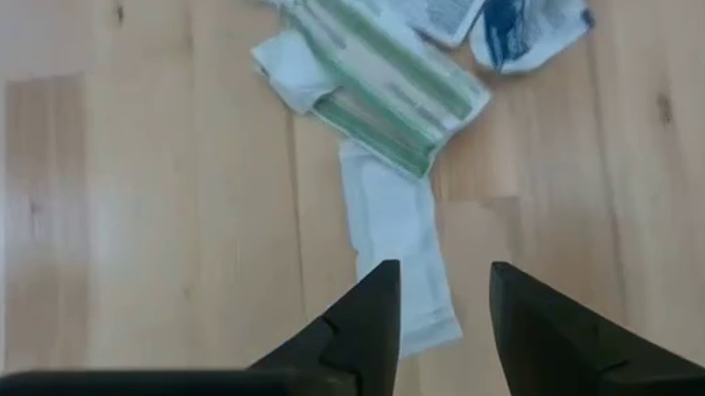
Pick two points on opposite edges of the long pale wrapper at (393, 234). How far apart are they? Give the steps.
Actual span ≈ 7.4 cm
Endpoints: (378, 161), (419, 351)
Apparent span = √((419 − 378)² + (351 − 161)²) = 194 px
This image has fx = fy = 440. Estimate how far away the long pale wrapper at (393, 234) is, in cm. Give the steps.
Distance from the camera = focal length × actual span ÷ apparent span = 440 × 7.4 ÷ 194 = 16.8 cm
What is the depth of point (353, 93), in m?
0.173
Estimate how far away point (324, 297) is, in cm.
17.5
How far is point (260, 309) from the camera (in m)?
0.177
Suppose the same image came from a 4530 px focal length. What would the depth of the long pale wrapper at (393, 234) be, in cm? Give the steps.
Distance from the camera = focal length × actual span ÷ apparent span = 4530 × 7.4 ÷ 194 = 172.8 cm
